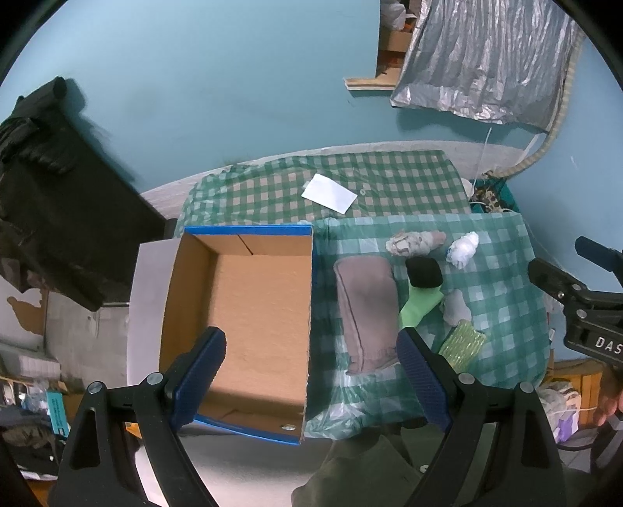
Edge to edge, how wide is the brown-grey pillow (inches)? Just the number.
3.9
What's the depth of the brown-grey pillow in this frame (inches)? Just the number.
14.7
